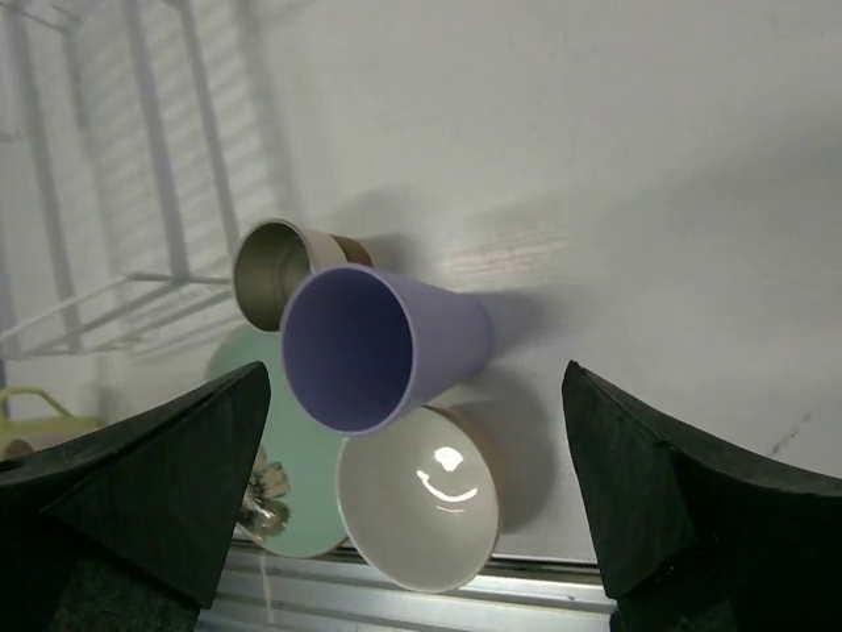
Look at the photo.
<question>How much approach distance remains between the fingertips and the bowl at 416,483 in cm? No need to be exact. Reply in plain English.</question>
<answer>To be level with the bowl at 416,483, the gripper must still advance 7 centimetres.</answer>
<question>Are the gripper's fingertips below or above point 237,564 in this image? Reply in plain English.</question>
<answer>In the image, the gripper's fingertips are above point 237,564.</answer>
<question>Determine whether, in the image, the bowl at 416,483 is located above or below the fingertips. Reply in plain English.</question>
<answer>In the image, the bowl at 416,483 is below the fingertips.</answer>
